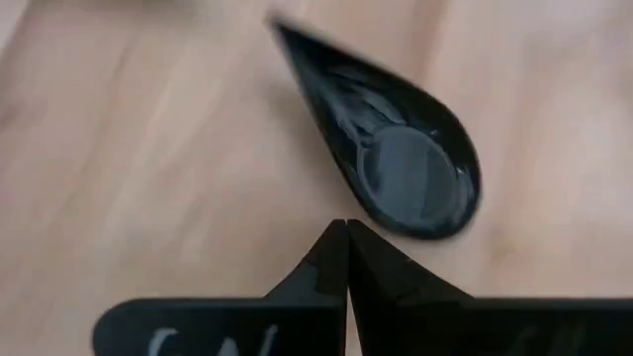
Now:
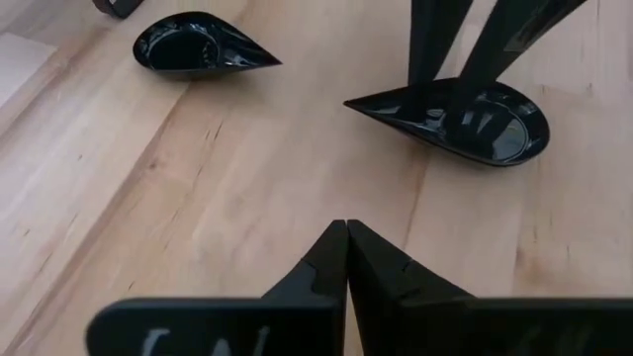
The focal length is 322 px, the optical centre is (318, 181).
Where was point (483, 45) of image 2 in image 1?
moved
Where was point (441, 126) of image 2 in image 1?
moved
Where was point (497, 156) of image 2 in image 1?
moved
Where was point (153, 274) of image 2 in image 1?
[55, 283]
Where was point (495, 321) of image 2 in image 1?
on the gripper
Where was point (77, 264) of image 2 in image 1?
out of view
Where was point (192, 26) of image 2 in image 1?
out of view
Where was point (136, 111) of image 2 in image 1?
out of view
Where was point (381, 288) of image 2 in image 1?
on the gripper
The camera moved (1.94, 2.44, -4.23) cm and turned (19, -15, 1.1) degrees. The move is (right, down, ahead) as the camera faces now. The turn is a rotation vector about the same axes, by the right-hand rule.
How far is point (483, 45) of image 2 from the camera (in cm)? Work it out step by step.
In image 1: it moved, so can't triangulate
Estimated depth ≈ 11.7 cm
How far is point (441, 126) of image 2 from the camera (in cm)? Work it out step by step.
In image 1: it moved, so can't triangulate
Estimated depth ≈ 14.0 cm
